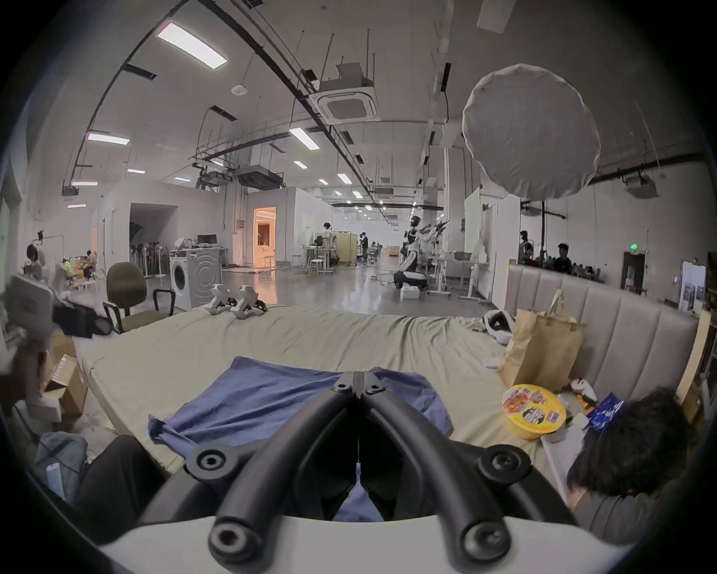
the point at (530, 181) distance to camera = 0.881 m.
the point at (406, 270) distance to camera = 4.483 m.
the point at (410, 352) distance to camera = 0.785 m.
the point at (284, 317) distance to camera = 1.130 m.
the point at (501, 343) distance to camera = 0.798 m.
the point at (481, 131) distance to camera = 0.862 m.
